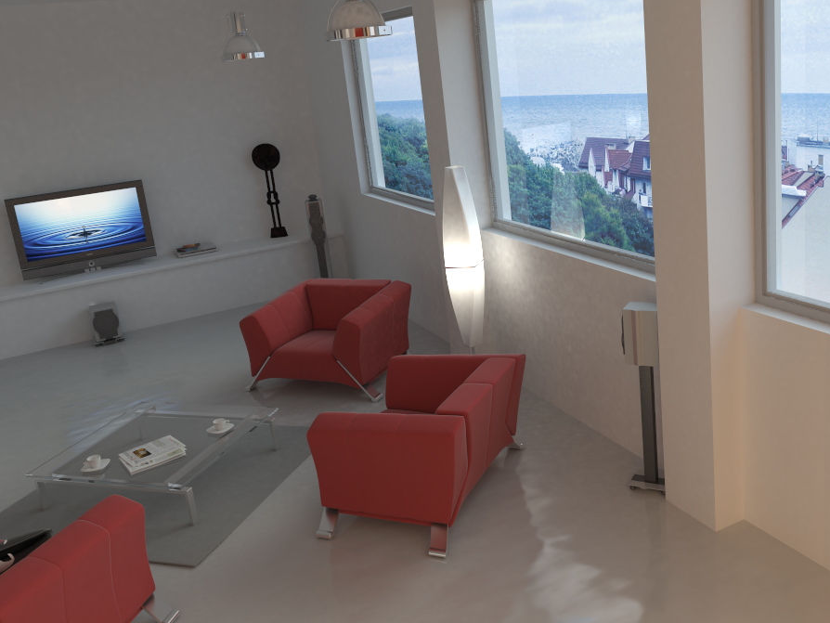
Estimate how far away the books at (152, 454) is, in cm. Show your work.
Endpoints: (123, 465), (183, 443)
Actual size ≈ 40.4 cm
Size in the image = √((183 - 123)² + (465 - 443)²) = 64 px
Focal length ≈ 820 px
Distance from the camera = focal length × actual size / size in the image = 820 × 40.4 / 64 = 517.6 cm
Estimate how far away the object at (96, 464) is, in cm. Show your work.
Endpoints: (83, 463), (109, 463)
Actual size ≈ 16.2 cm
Size in the image = 109 - 83 = 26 px
Distance from the camera = focal length × actual size / size in the image = 820 × 16.2 / 26 = 510.9 cm
